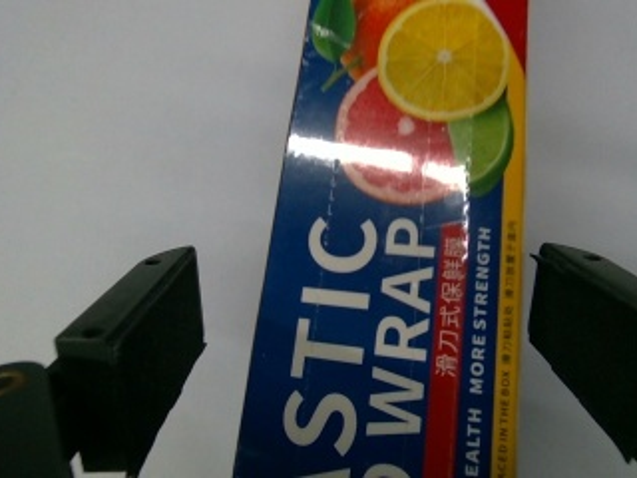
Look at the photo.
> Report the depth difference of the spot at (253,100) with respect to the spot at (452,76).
7.3 cm
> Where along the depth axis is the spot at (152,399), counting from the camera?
7.3 cm
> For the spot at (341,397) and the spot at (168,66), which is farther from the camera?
the spot at (168,66)
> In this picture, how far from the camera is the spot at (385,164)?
9.2 cm
